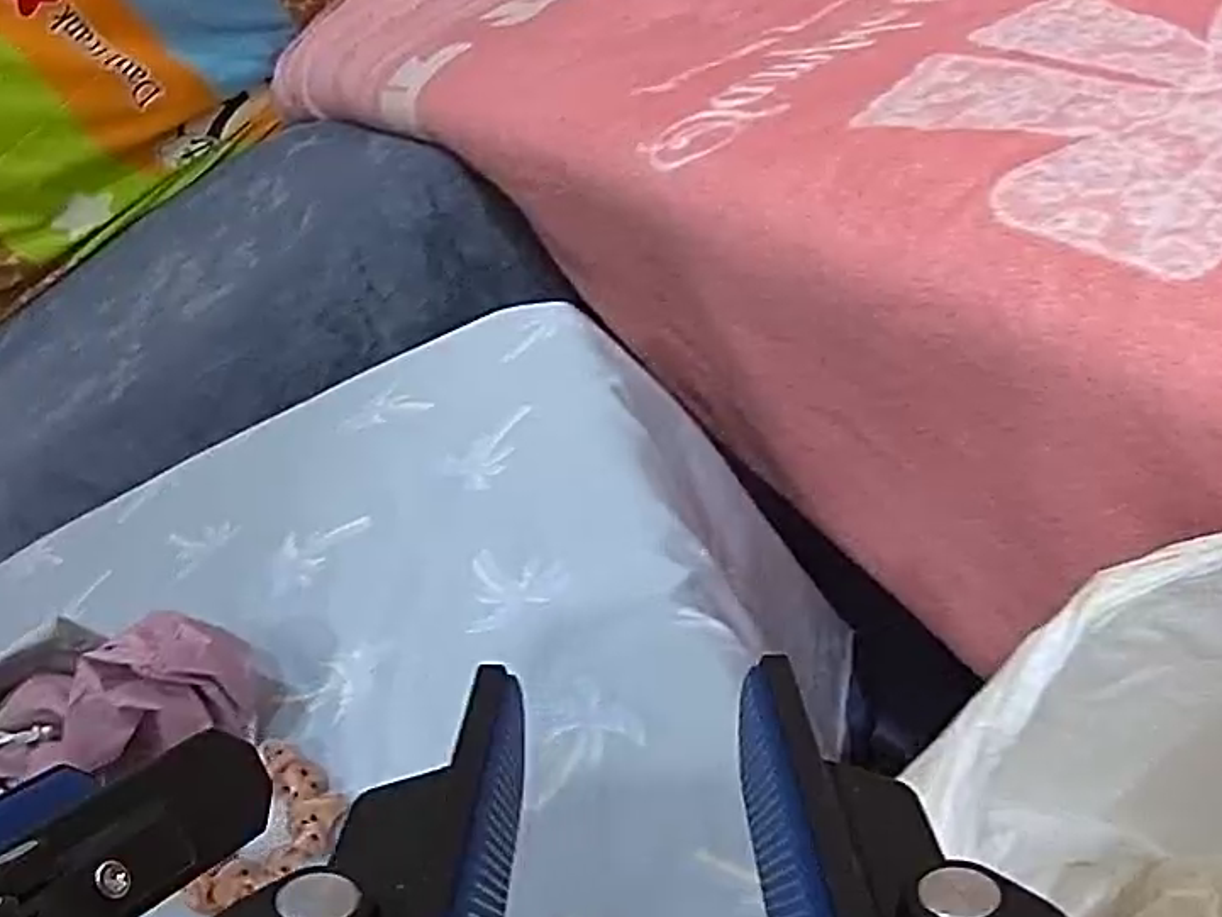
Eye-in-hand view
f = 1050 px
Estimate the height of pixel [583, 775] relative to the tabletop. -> ~0 mm
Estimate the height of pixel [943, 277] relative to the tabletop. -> ~36 mm
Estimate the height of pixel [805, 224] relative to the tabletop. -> ~37 mm
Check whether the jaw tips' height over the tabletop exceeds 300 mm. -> no
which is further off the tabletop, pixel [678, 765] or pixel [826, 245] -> pixel [826, 245]
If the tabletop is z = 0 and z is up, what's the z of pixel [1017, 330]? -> ~28 mm
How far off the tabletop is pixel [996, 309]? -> ~32 mm
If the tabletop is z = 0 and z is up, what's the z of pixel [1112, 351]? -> ~33 mm
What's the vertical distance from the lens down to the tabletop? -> ~277 mm
